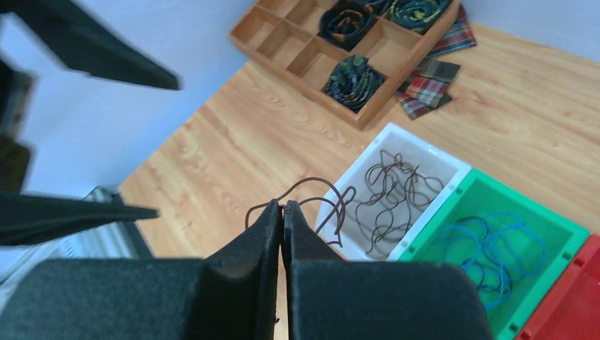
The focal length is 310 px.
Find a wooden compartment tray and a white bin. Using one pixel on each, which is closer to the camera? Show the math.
Wooden compartment tray: at (274, 35), depth ≈ 60.1 cm
White bin: at (440, 166), depth ≈ 39.0 cm
Depths: 39.0 < 60.1
Closer: white bin
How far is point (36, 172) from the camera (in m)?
0.590
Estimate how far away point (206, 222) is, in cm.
54.8
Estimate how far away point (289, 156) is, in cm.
55.0
